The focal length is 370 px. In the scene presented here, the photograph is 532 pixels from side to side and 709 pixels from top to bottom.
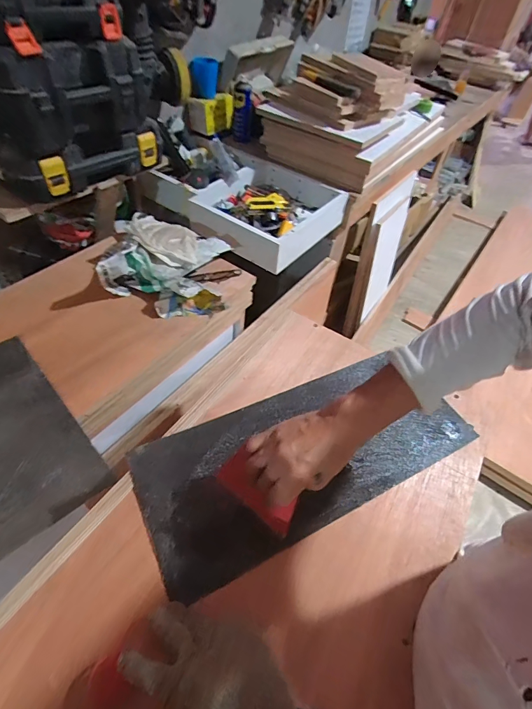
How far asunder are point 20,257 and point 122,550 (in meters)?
1.050

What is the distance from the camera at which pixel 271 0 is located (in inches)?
53.20

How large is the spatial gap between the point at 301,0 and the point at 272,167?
73.8cm

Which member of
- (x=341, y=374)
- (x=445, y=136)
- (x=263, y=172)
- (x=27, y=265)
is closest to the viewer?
(x=341, y=374)

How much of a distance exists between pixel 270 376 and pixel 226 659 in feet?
1.259

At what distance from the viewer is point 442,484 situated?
51.6cm

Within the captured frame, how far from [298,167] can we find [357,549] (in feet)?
4.078

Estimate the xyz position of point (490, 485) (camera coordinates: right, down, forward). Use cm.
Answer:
(87.1, 50.6, 142.1)

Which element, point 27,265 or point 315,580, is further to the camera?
point 27,265

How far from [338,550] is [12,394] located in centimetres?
61.0

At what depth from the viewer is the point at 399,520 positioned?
47.8 cm

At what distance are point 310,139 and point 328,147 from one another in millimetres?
69

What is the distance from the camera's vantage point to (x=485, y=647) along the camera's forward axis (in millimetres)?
273

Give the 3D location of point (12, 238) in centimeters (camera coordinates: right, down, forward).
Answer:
(-75.4, -34.3, 109.1)

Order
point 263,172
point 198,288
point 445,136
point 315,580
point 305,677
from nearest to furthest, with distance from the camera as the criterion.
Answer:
point 305,677
point 315,580
point 198,288
point 263,172
point 445,136

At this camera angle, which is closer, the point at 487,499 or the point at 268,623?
the point at 268,623

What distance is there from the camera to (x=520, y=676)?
23.4cm

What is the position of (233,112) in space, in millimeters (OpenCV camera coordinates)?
(-121, -892, 1352)

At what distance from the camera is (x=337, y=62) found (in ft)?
3.937

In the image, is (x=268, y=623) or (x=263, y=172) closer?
(x=268, y=623)

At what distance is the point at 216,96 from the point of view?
4.514ft

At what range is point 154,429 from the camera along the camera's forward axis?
0.851 metres

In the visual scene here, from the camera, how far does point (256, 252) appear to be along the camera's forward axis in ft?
3.542
